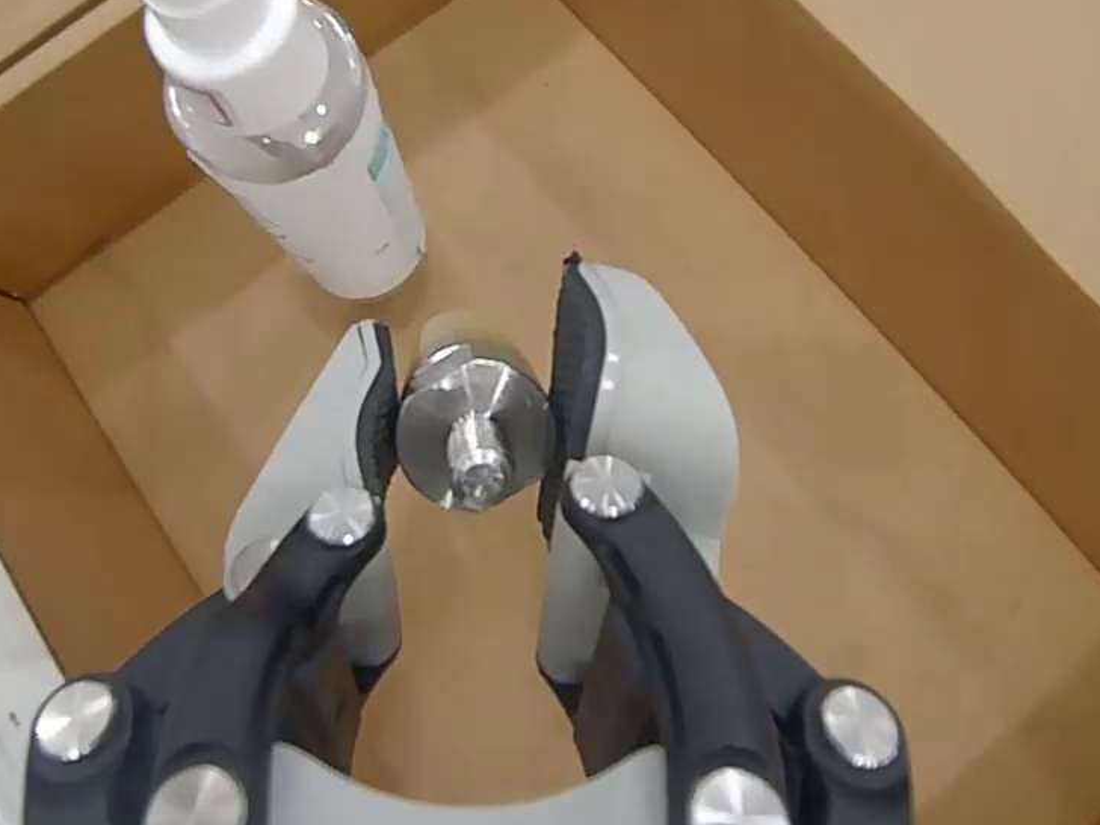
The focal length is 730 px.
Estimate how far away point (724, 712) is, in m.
0.066
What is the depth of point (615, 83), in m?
0.237
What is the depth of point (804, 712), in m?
0.071
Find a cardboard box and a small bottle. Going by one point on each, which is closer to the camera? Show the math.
Cardboard box: at (1085, 302), depth ≈ 14.9 cm
Small bottle: at (272, 103), depth ≈ 12.5 cm
Comparison: 12.5 < 14.9
Answer: small bottle
